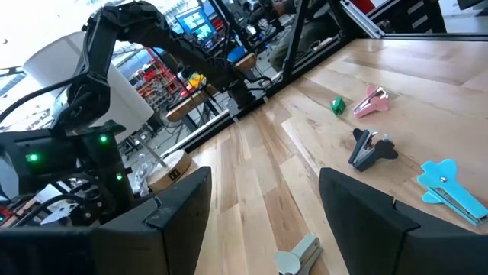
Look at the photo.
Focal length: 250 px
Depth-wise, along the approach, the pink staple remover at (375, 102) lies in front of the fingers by 280 millimetres.
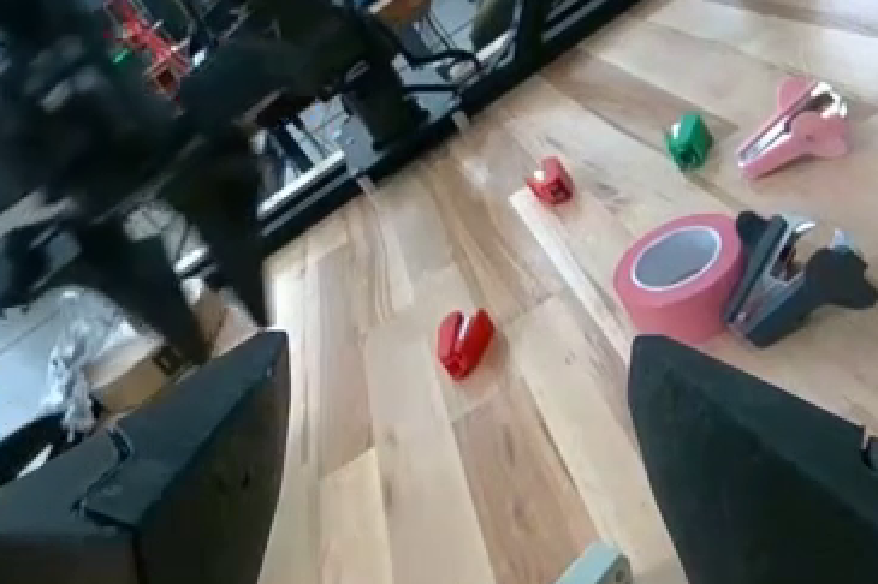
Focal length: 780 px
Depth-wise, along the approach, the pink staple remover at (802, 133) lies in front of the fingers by 281 millimetres.
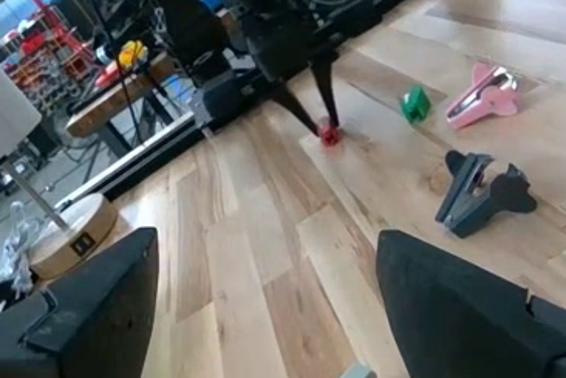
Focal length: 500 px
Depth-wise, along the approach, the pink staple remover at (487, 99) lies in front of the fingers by 281 millimetres.
